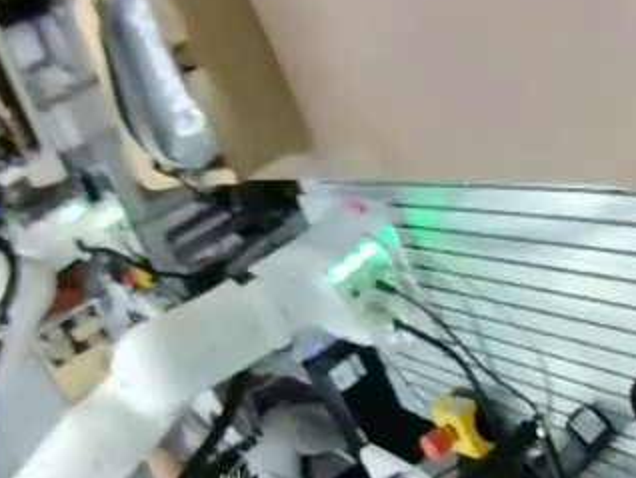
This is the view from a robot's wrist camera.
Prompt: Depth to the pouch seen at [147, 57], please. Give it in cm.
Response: I'd say 70.5 cm.

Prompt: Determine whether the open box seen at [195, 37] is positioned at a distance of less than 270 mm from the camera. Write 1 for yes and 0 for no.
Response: 0

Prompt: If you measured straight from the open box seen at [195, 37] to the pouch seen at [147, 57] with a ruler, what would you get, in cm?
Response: Roughly 11.3 cm in a straight line.

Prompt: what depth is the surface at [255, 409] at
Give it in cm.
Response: It's about 285.3 cm away.

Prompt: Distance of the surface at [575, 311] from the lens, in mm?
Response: The surface at [575, 311] sits about 705 mm away.

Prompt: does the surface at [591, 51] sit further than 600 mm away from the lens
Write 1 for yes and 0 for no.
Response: 0

